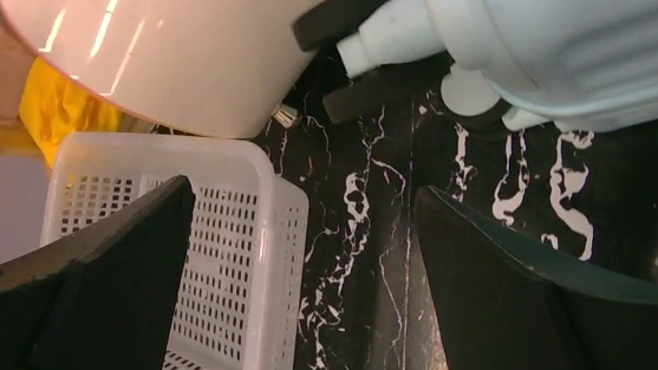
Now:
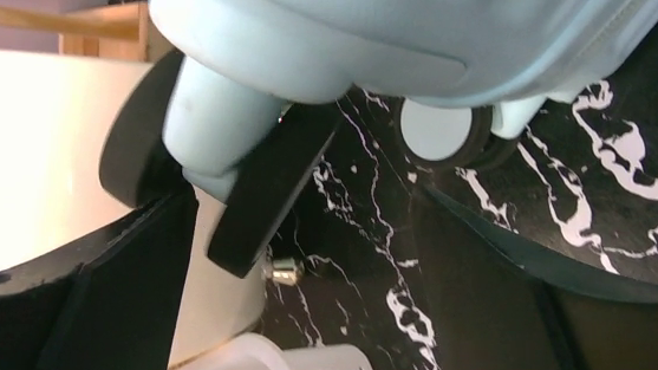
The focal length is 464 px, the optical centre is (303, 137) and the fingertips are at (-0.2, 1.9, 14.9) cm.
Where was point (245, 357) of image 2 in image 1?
[243, 158]
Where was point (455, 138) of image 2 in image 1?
[475, 108]
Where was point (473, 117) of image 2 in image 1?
[497, 103]
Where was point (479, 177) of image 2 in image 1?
[467, 139]
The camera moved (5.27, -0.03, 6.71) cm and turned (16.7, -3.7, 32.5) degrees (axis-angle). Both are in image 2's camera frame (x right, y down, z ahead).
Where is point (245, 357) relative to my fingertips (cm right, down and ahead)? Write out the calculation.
Match in image 1: (243, 158)
Lens distortion: small
Without the rotation = (243, 158) rotated by (-16.7, 3.7, -32.5) degrees = (330, 315)
Parallax in x = 330 - 245 = 85 px
Pixels from centre = 330 - 303 = 27 px
Depth = (focal length * move right - pixels from centre * move ahead) / parallax = (464 * 5.27 - 27 * 6.71) / 85 = (2445.28 - 181.17) / 85 = 2264.11 / 85 = 26.6 cm
Right of the camera ≈ -3.4 cm
Down from the camera ≈ 12.8 cm
From the fingertips = (right, down, depth) - fingertips = (-3.4, 12.8, 26.6) - (-0.2, 1.9, 14.9) = (-3.2, 10.9, 11.7) cm
Would the fingertips close on that exact spot? no
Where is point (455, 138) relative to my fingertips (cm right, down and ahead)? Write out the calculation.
Match in image 1: (475, 108)
Lens distortion: small
Without the rotation = (475, 108) rotated by (-16.7, 3.7, -32.5) degrees = (501, 139)
Parallax in x = 501 - 455 = 46 px
Pixels from centre = 501 - 303 = 198 px
Depth = (focal length * move right - pixels from centre * move ahead) / parallax = (464 * 5.27 - 198 * 6.71) / 46 = (2445.28 - 1328.58) / 46 = 1116.7 / 46 = 24.3 cm
Right of the camera = (x - centre x) * depth / focal length = (455 - 303) * 24.3 / 464 = 8.0 cm
Down from the camera = (y - centre y) * depth / focal length = (138 - 137) * 24.3 / 464 = 0.1 cm
From the fingertips = (right, down, depth) - fingertips = (8.0, 0.1, 24.3) - (-0.2, 1.9, 14.9) = (8.2, -1.8, 9.4) cm
Would the fingertips close on that exact spot? no
